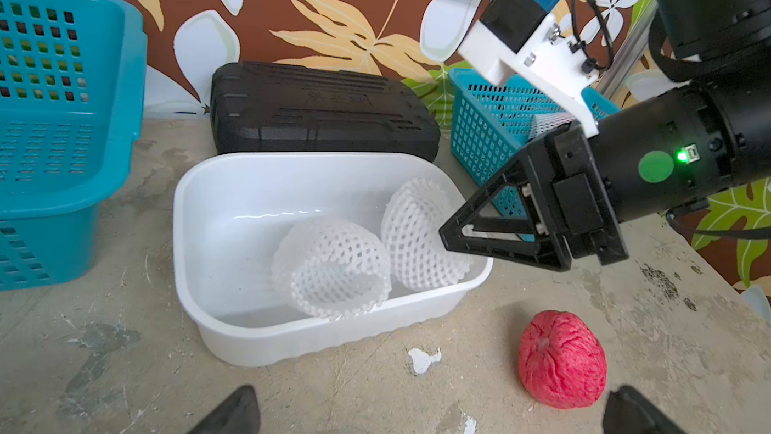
Left of the end effector or right of it, where's the white rectangular plastic tub @ x=242, y=197?

Left

What lateral offset do the fingertips have to make up to be aligned with the black case @ x=279, y=105?

Left by 158 millimetres

How much further along its pointing direction must the tool tip go to reach the level of the white rectangular plastic tub @ x=242, y=197?

Roughly 233 millimetres

